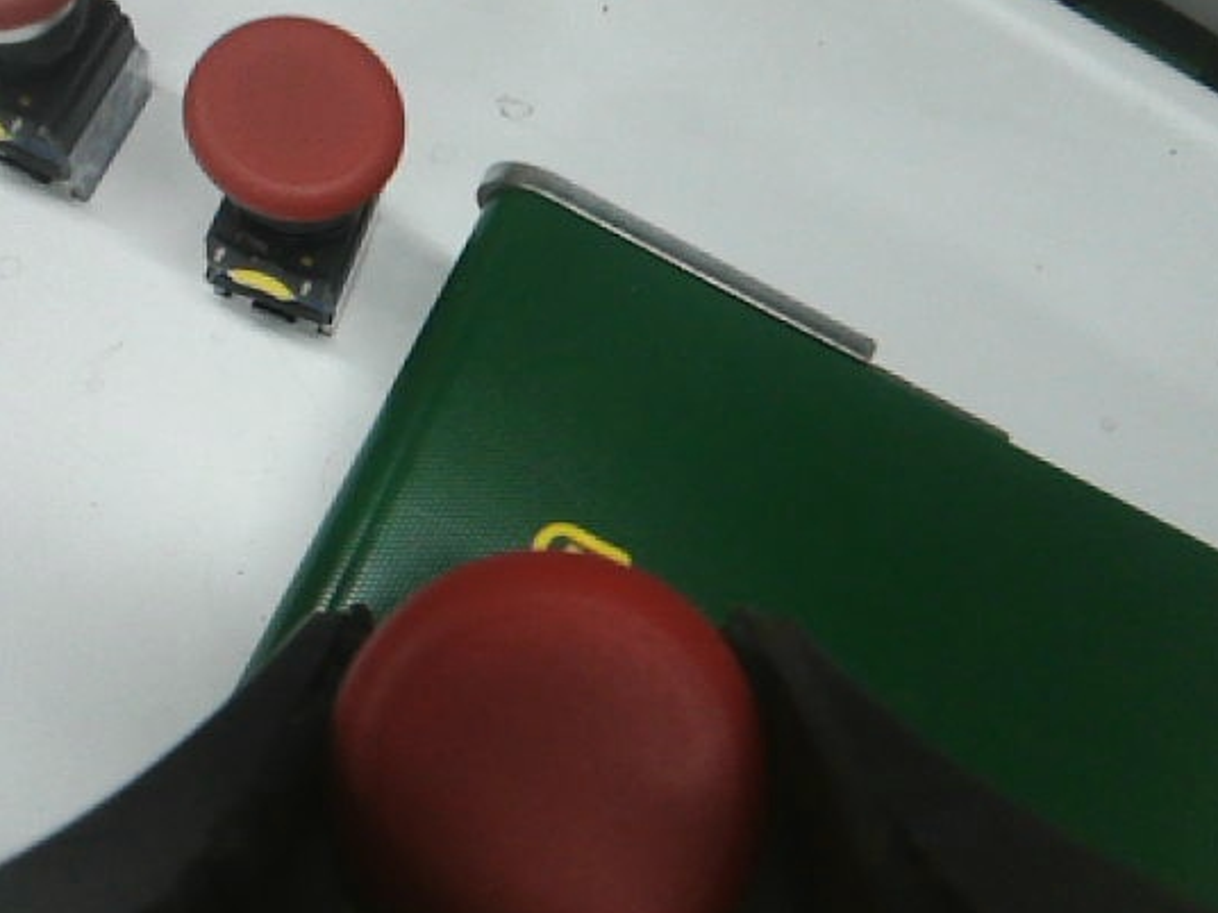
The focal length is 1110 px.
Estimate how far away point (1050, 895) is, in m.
0.070
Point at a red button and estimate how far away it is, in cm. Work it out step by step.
Position in the image: (292, 107)
Edges: (185, 120), (403, 120)
Apparent size = 403 − 185 = 218 px
Real size ≈ 3.7 cm
Depth = focal length × real size / apparent size = 1110 × 3.7 / 218 = 18.8 cm
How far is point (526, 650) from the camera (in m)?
0.102
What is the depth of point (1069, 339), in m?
0.307
